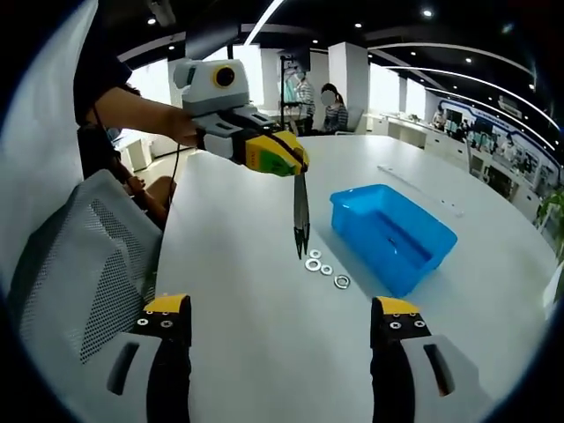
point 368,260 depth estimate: 0.208 metres.
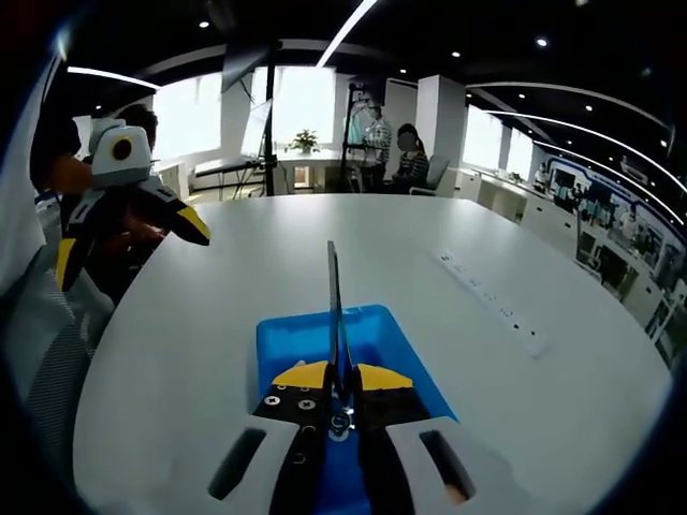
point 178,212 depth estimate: 0.171 metres.
